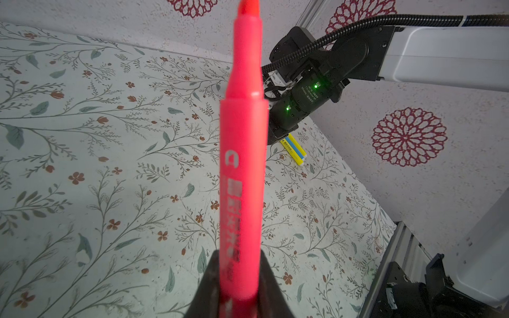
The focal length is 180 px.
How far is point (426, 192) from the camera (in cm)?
53.5
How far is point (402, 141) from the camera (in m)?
0.556
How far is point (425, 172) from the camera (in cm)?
53.0
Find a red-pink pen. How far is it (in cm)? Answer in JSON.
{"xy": [244, 106], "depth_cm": 5.0}
